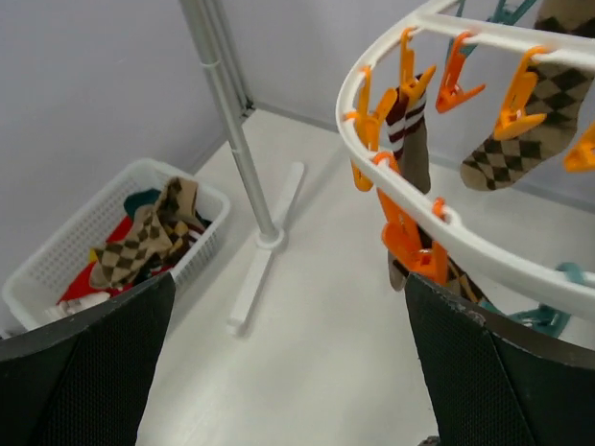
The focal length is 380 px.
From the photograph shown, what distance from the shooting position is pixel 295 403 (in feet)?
1.759

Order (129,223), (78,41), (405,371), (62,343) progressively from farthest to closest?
(129,223), (78,41), (405,371), (62,343)

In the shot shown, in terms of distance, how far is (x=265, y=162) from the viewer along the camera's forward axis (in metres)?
0.834

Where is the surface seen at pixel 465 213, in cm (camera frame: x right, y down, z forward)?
(30.3, -1.7, 67.3)

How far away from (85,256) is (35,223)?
10.2 cm

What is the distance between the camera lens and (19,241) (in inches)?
25.87

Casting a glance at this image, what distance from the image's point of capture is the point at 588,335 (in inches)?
20.64

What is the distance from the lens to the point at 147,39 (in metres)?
0.711

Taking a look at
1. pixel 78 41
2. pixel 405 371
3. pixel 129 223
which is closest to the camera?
pixel 405 371

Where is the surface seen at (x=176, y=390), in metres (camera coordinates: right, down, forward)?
(-0.188, 0.260, 0.575)

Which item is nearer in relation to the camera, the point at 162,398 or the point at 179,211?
the point at 162,398

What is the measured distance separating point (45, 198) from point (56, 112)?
153 mm

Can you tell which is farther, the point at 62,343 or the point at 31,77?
the point at 31,77

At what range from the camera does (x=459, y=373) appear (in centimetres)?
10.2

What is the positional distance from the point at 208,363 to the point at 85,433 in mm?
543

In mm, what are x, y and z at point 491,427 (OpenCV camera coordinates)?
(45, 47, 85)

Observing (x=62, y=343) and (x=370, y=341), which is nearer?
(x=62, y=343)

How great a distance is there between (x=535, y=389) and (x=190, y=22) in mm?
389

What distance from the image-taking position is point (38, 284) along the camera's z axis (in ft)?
2.153

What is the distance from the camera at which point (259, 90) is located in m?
0.940

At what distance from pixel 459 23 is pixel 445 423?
269 millimetres

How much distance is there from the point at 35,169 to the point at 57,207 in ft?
0.279

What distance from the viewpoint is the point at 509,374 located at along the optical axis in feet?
0.259
